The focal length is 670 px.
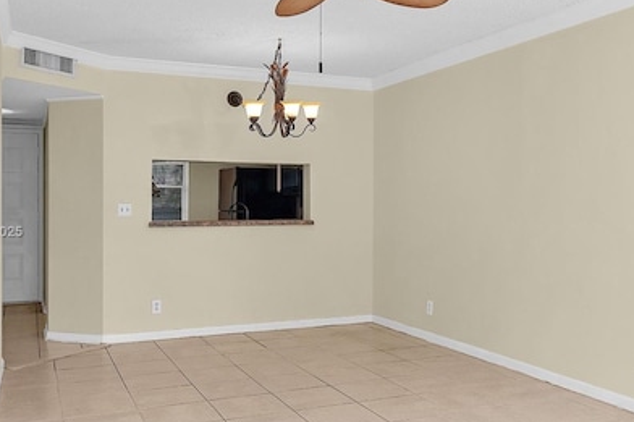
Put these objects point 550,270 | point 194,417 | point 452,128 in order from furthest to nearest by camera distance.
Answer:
point 452,128 → point 550,270 → point 194,417

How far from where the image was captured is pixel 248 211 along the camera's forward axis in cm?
627

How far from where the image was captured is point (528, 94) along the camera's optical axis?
4592 millimetres

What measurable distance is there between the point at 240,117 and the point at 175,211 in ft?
3.43

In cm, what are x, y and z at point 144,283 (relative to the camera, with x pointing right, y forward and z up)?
(-147, 576, -62)

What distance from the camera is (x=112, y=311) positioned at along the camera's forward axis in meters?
5.64

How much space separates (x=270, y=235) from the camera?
6239 millimetres

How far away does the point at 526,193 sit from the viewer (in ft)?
15.1

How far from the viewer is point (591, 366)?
4056 millimetres

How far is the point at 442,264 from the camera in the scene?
5516 mm

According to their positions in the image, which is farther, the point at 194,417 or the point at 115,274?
the point at 115,274

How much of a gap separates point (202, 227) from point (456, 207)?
2.23 m

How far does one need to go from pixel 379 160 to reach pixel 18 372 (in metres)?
3.61

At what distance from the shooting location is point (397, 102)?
6.18m

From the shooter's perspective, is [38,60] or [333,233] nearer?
[38,60]

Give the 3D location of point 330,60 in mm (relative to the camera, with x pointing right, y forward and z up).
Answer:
(118, 5692, 1262)

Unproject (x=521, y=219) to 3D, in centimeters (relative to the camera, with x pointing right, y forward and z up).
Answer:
(143, 464, -6)

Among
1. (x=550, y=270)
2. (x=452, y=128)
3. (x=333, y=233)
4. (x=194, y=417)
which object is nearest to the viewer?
(x=194, y=417)

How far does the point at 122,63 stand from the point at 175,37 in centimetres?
92

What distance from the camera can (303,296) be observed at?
250 inches

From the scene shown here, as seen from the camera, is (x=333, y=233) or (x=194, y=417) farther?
(x=333, y=233)

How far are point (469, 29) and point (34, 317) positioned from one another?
16.7ft

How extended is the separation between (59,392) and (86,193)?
1.96 m
